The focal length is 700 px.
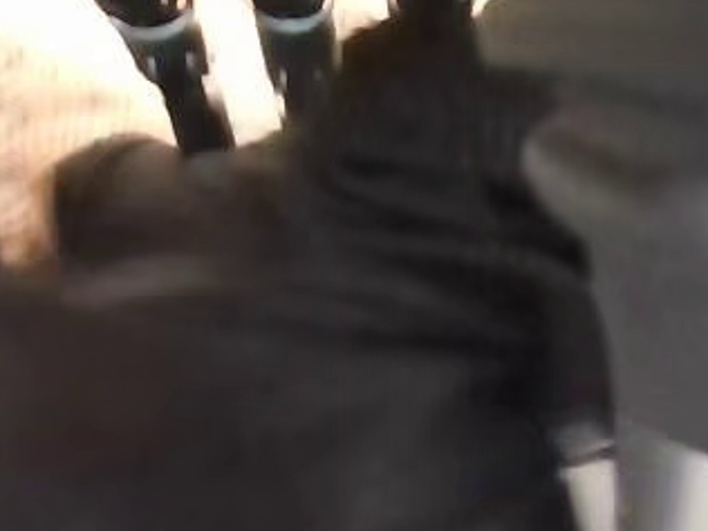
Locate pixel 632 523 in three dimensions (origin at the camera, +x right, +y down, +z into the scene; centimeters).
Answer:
(2.3, 2.1, 5.7)

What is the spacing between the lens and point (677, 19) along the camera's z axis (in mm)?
45

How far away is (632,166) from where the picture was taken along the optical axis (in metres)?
0.050

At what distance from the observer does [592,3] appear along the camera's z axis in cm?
5.2

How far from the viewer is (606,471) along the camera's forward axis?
0.105 metres

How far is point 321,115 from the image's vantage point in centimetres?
10.1

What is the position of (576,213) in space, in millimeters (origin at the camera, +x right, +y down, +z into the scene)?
(17, -4, 55)

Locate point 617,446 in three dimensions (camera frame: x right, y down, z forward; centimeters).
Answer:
(2.2, 1.5, 5.7)

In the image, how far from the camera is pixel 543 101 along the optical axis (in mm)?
70

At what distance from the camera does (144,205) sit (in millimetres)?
125

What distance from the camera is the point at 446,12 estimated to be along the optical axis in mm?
94

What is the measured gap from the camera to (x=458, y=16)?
0.305 feet
